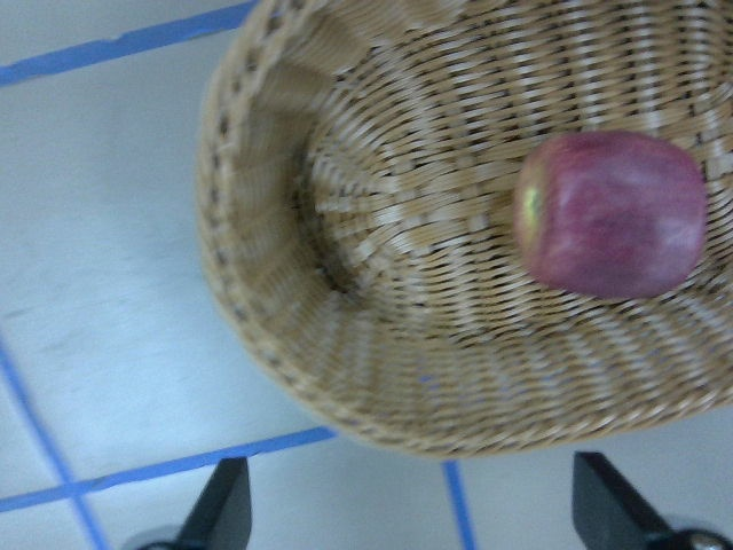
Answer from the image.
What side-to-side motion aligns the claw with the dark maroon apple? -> Right by 8.4 centimeters
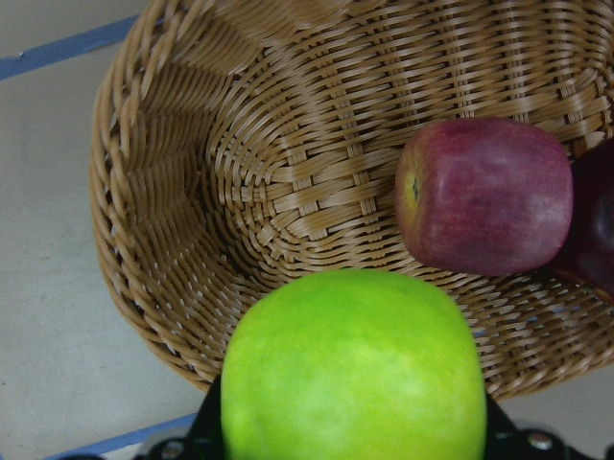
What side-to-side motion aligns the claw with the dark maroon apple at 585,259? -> Right by 12.2 centimeters
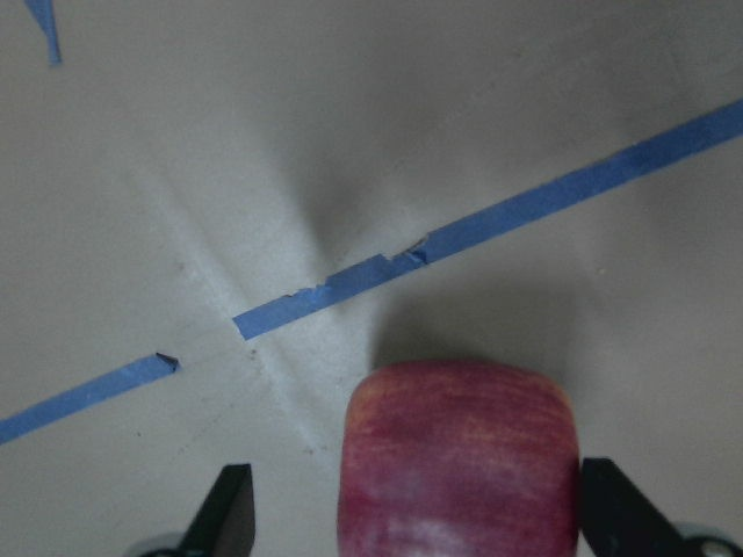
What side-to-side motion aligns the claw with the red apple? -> Right by 1.1 centimeters
